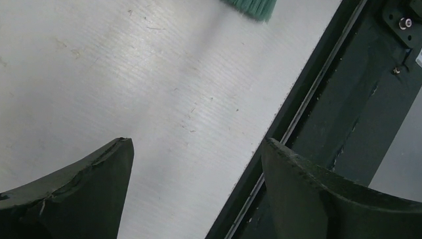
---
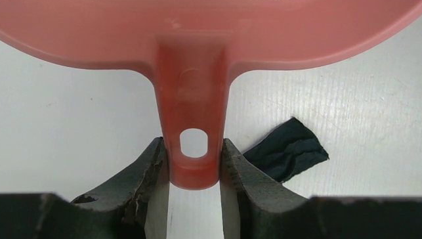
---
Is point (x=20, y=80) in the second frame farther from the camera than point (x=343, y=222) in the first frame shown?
yep

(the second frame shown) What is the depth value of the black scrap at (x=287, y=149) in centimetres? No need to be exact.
29 cm

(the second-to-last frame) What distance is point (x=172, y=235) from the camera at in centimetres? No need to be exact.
27 cm

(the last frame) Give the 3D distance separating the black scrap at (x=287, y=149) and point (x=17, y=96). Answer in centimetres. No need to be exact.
32 cm

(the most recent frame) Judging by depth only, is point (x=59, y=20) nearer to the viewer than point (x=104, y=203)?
nope

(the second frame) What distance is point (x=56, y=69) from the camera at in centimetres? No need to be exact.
32 cm

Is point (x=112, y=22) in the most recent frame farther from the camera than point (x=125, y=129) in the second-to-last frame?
nope

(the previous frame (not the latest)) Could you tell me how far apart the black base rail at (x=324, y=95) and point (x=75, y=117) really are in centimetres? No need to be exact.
26 cm

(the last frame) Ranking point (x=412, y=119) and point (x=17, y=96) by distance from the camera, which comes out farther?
point (x=17, y=96)

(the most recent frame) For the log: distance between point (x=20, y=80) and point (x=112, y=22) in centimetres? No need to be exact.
30 cm

